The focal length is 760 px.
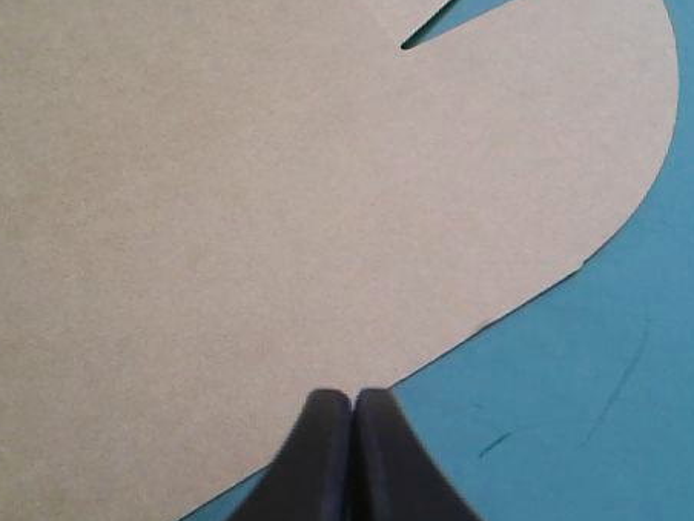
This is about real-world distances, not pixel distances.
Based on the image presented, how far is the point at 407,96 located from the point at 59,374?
144 millimetres

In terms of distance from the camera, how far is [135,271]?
0.773 feet

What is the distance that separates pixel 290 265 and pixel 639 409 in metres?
0.113

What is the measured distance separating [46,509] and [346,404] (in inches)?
5.33

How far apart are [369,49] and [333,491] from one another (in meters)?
0.209

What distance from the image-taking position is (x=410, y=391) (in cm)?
22.6

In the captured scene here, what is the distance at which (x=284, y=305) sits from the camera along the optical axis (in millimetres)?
233

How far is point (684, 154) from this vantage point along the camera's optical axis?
261 millimetres

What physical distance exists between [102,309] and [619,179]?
17.3 cm

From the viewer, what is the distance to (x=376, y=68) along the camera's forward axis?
0.268 m

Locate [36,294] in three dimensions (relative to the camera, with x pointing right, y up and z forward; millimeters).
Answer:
(-95, -10, 232)

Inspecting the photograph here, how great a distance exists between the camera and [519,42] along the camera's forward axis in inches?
10.78

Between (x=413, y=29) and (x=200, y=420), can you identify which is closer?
(x=200, y=420)

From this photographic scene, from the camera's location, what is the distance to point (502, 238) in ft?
0.803

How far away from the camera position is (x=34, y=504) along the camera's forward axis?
21.0cm

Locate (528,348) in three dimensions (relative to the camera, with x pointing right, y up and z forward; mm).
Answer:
(55, -27, 233)

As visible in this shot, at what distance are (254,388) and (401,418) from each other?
12.2 centimetres

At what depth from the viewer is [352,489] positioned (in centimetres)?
10.2

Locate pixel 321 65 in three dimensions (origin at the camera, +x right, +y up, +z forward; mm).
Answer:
(-9, 69, 266)
